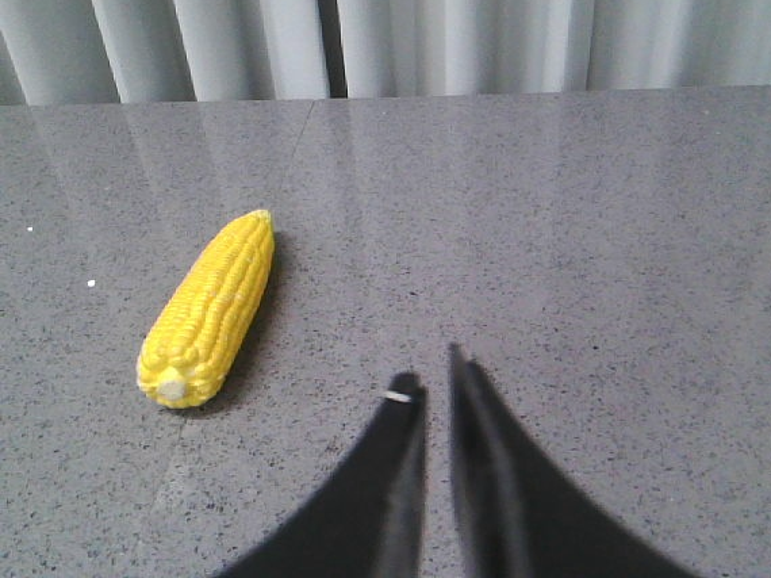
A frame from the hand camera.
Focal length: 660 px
the corn forward separation from fingertips along the approach axis: 21.3 centimetres
the corn left-right relation to gripper: left
